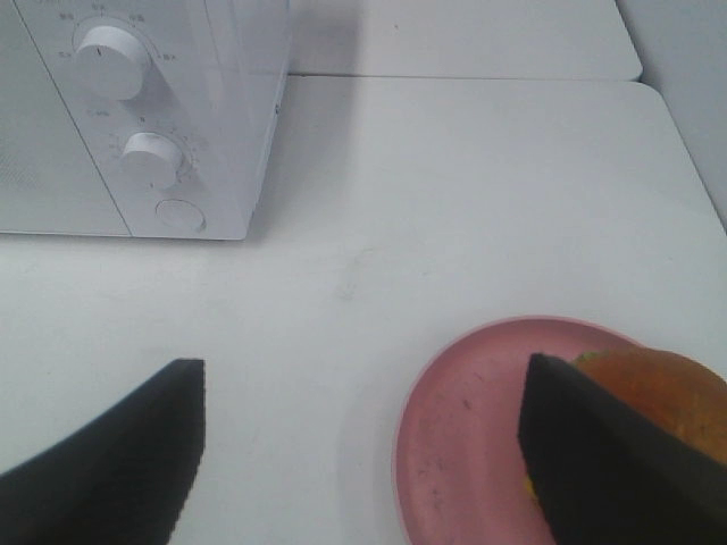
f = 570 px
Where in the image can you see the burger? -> (666, 391)
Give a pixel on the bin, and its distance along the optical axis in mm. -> No bin in view, so I can't say.
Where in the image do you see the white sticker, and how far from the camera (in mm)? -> This image doesn't seem to have a white sticker in it.
